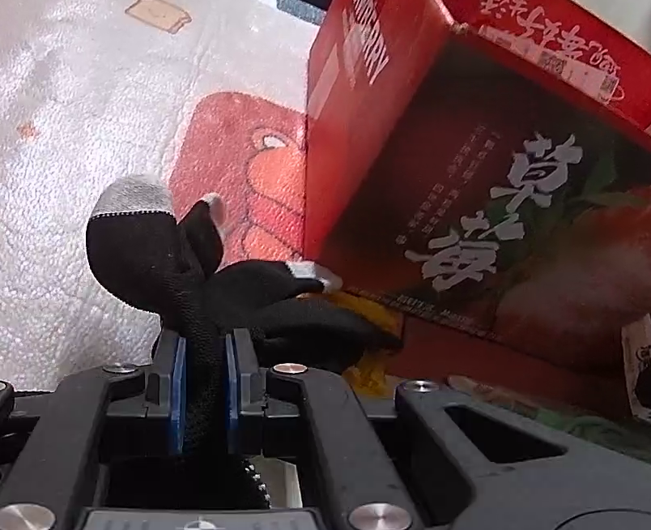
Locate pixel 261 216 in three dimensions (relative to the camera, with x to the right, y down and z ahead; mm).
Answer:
(-29, -22, 276)

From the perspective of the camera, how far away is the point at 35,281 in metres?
0.197

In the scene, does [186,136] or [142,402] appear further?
[186,136]

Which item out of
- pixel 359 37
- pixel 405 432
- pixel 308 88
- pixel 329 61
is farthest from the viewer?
pixel 308 88

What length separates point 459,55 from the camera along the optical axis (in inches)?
7.36

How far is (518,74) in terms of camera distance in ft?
0.626

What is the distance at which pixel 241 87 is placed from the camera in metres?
0.344

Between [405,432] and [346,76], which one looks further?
[346,76]

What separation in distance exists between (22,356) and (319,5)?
31.22 inches

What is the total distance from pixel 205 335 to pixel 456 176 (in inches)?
4.75

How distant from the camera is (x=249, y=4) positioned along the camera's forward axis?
43.5 centimetres

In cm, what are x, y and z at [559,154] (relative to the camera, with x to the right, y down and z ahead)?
(8.8, -3.8, 21.2)

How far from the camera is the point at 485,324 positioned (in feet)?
0.916

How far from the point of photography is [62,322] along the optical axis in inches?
7.59

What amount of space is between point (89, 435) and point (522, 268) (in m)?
0.213

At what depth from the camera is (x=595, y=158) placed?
213 mm

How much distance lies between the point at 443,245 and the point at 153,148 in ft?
0.459

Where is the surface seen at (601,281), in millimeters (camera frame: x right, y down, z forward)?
(127, 10, 258)

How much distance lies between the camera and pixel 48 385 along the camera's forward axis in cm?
17.6

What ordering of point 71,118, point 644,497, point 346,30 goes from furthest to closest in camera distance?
point 346,30
point 71,118
point 644,497

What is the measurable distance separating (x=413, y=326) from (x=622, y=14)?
3.092ft

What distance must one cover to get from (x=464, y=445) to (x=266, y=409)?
1.45 inches
